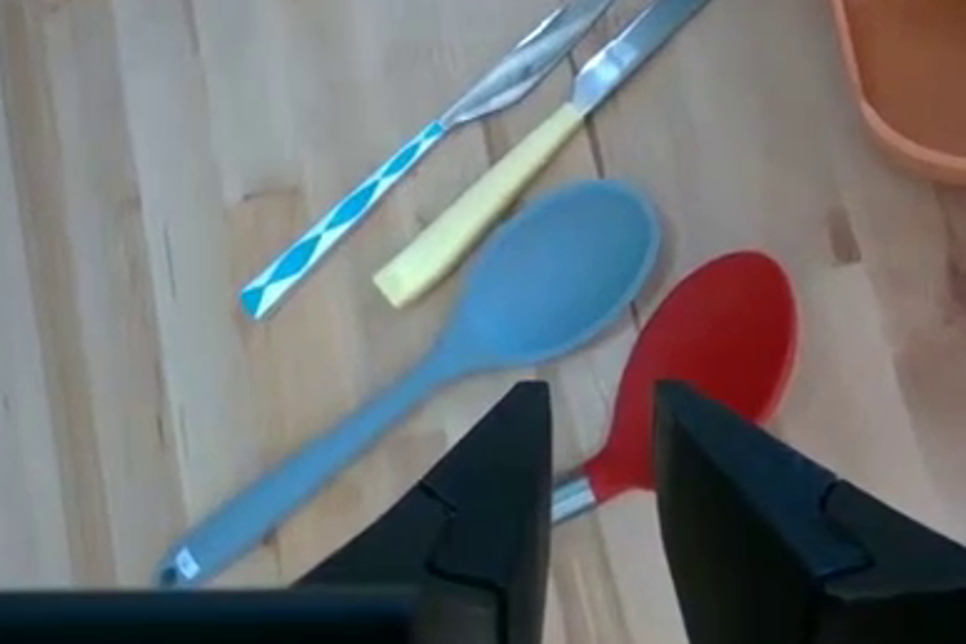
Counting pixel columns from the left edge, does the red spoon @ column 705, row 350 sit in a lower-numbered column than the grey-blue spoon @ column 495, row 328?
no
If a detector's box slid from the grey-blue spoon @ column 495, row 328 onto the red spoon @ column 705, row 350 by mistake, did it slide right or left?
right
